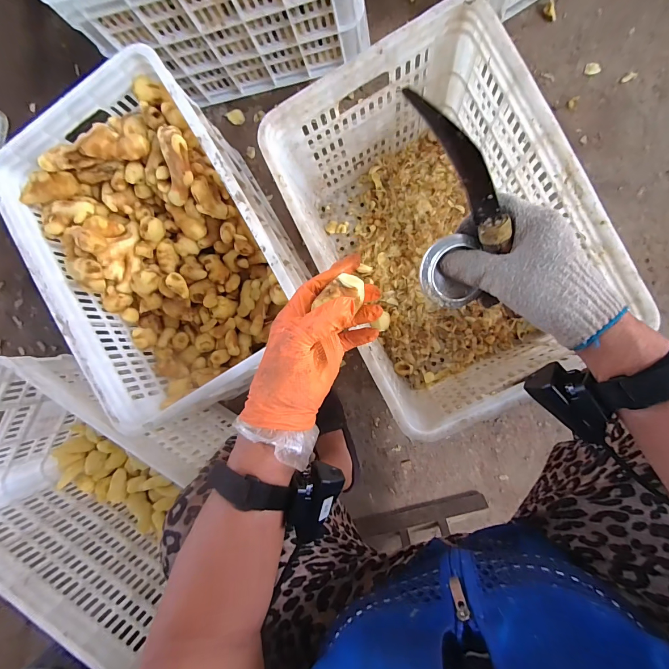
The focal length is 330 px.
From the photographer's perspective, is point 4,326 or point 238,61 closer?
point 238,61

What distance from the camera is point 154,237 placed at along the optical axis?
62.1 centimetres

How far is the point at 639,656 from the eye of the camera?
0.17 metres

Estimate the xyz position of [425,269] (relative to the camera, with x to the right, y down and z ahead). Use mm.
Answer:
(80, -56, 285)

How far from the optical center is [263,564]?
288mm

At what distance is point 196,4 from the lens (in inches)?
23.32

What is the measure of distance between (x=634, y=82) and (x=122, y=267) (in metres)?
1.06

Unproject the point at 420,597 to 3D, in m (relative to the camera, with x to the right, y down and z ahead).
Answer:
(0.067, 0.204, 0.252)

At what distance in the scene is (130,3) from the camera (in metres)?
0.57

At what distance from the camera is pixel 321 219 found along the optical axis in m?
0.75

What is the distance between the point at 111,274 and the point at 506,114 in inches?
27.54

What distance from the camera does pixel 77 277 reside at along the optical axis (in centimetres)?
57.5

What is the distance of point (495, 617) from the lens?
0.703ft

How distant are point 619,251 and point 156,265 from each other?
74.7 centimetres

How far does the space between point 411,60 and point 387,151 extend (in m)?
0.21

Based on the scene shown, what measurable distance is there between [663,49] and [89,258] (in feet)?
3.83

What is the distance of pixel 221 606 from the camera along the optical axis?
0.27 meters

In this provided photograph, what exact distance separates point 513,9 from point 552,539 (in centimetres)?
97.2

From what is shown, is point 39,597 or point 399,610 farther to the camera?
point 39,597

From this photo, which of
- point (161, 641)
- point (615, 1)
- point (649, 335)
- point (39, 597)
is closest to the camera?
point (649, 335)

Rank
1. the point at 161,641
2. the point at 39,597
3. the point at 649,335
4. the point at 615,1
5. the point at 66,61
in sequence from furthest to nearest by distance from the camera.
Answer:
the point at 66,61, the point at 615,1, the point at 39,597, the point at 161,641, the point at 649,335

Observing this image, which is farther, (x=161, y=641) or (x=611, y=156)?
(x=611, y=156)

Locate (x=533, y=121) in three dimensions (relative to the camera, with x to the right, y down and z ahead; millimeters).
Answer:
(266, -284, 434)
